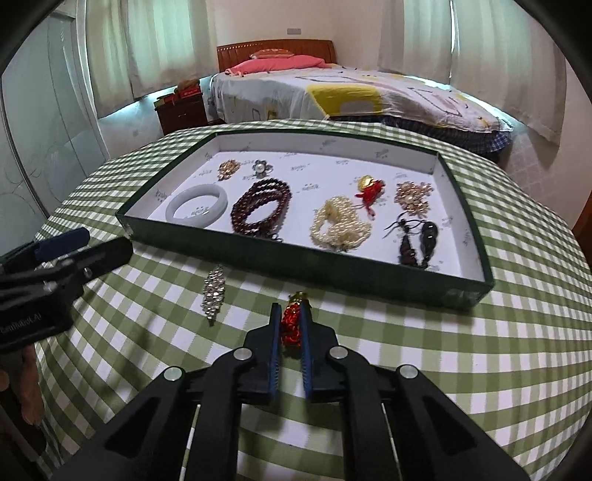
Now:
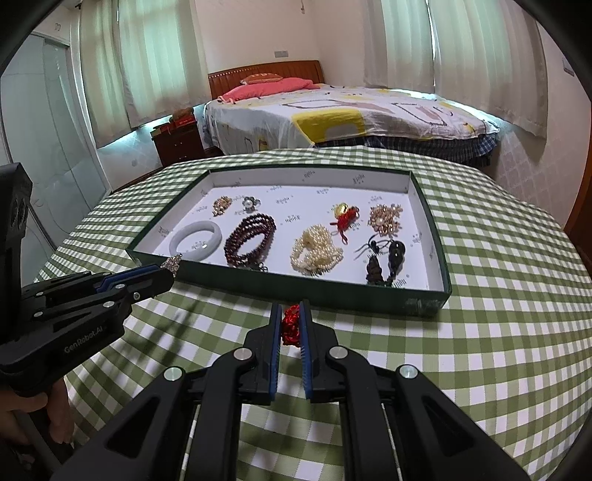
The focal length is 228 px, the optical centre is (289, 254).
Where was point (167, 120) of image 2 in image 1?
[172, 91]
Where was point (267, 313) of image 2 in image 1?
[282, 296]
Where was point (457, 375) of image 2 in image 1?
[489, 377]
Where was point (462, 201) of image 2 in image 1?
[485, 191]
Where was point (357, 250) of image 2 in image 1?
[387, 227]
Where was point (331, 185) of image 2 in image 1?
[352, 156]
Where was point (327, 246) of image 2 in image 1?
[354, 219]
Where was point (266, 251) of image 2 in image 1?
[280, 220]
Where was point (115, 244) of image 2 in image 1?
[107, 210]
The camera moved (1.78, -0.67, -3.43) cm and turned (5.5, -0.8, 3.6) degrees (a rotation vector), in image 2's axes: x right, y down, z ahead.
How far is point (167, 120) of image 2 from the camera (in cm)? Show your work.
Same point in image 1: (172, 91)
Lens distortion: too large to triangulate
Depth by eye ≈ 180.7 cm
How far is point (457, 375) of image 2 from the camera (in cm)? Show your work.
Same point in image 1: (489, 377)
Lens distortion: too large to triangulate
Depth by eye ≈ 11.3 cm
